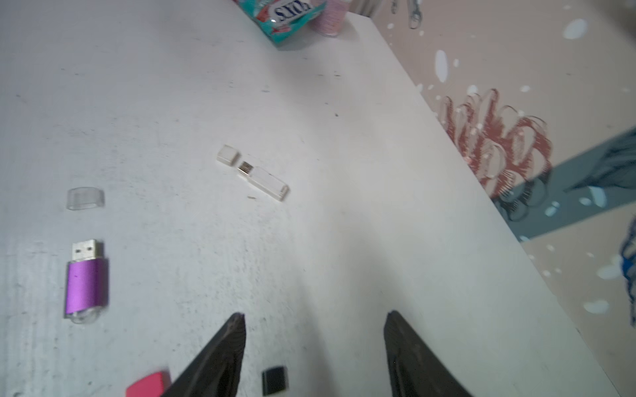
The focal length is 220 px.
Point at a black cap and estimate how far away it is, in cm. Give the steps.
Location: (274, 379)
Opposite edges: (262, 382), (288, 379)
Size in pixels = √((288 − 262)² + (382 − 379)²) = 26 px
Actual size ≈ 1.9 cm
Depth = focal length × actual size ÷ size in pixels = 220 × 1.9 ÷ 26 = 16.1 cm
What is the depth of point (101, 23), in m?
0.256
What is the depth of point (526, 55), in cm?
37.7
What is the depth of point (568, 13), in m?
0.334
